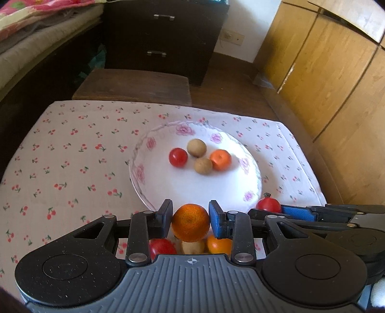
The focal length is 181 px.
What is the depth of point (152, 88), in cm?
39.6
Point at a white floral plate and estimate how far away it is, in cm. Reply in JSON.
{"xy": [168, 193], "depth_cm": 23.6}
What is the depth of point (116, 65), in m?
0.766
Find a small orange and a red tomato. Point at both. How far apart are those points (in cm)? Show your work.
Small orange: at (220, 159), depth ≈ 26.9 cm
Red tomato: at (178, 157), depth ≈ 25.2 cm
Gap in the image plane ≈ 6.2 cm
Depth gap = 26.9 - 25.2 = 1.7 cm
Distance = √(gap in the image plane² + depth gap²) = √(6.2² + 1.7²) = 6.4 cm
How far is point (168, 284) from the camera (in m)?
0.047
